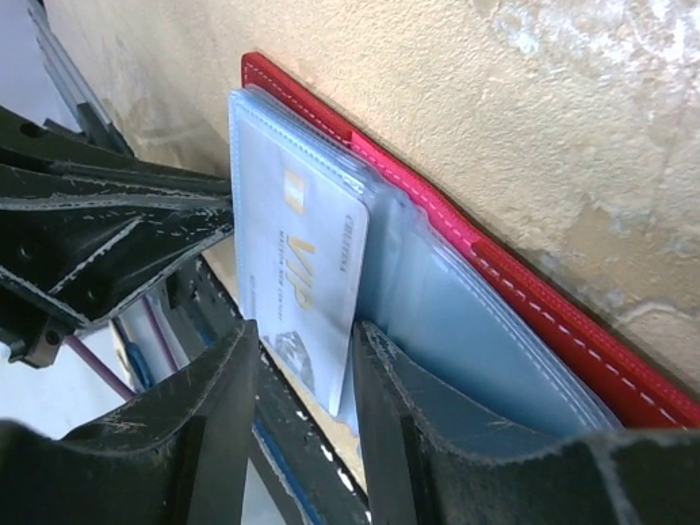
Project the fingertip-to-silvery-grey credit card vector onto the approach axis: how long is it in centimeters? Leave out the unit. 1.9
